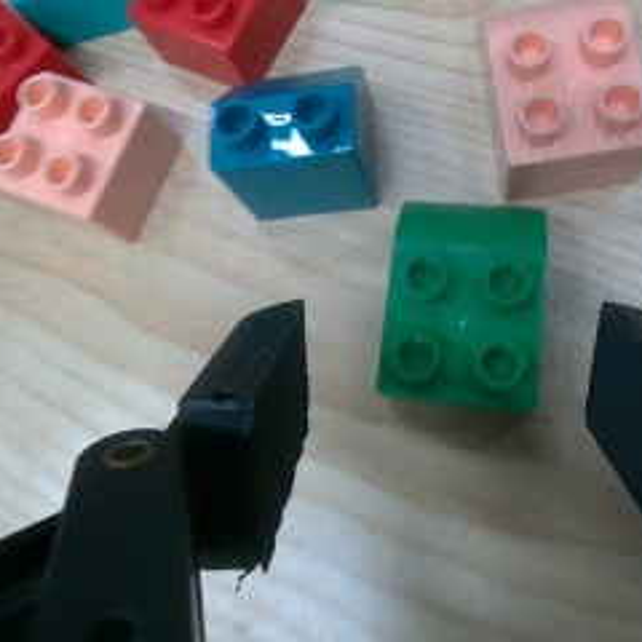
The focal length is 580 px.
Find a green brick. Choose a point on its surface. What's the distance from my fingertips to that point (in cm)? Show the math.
Where the fingertips would meet: at (438, 353), depth ≈ 11.2 cm
Green brick: at (464, 306), depth ≈ 11.8 cm
Forward = object depth - fingertip depth = 11.8 - 11.2 = 0.6 cm
Right of the fingertips ≈ 0.6 cm
Down from the fingertips ≈ -0.9 cm
Straight-line distance = √(forward² + right² + down²) = √(0.6² + 0.6² + (-0.9)²) = 1.2 cm
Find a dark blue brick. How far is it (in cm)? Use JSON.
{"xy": [295, 140], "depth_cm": 12.0}
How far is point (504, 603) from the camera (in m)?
0.122
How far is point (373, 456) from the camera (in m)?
0.132
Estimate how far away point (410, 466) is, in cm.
13.1
